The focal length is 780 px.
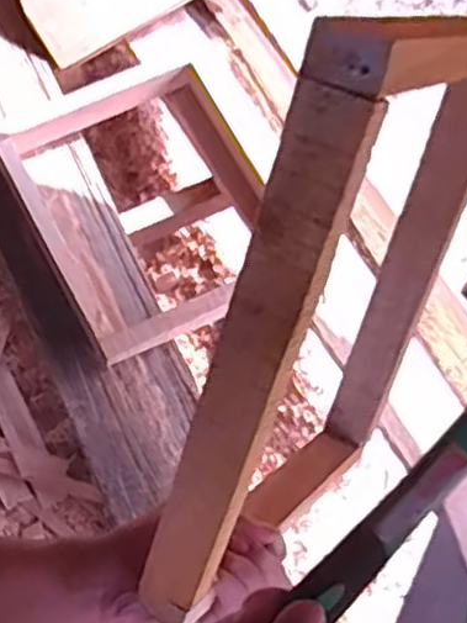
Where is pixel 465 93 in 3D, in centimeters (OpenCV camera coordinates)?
(14.9, -13.5, 58.2)

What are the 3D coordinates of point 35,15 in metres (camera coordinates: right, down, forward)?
(-0.258, -0.364, 1.081)

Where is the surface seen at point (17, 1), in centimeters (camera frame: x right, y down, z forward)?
(-28.9, -39.4, 111.6)

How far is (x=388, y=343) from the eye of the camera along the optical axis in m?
0.650

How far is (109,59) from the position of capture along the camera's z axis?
3.735ft

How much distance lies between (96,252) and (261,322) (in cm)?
61.5

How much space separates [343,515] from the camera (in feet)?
4.372

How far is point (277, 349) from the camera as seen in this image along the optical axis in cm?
39.3

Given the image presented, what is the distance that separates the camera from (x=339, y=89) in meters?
0.351

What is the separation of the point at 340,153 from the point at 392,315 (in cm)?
30.4

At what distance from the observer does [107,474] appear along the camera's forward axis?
851 millimetres

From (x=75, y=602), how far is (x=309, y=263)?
263 mm

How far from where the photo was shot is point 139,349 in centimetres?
89.5

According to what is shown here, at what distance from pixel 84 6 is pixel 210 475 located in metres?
0.836

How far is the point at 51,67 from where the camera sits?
110.1 cm

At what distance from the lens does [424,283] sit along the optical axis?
0.630 m
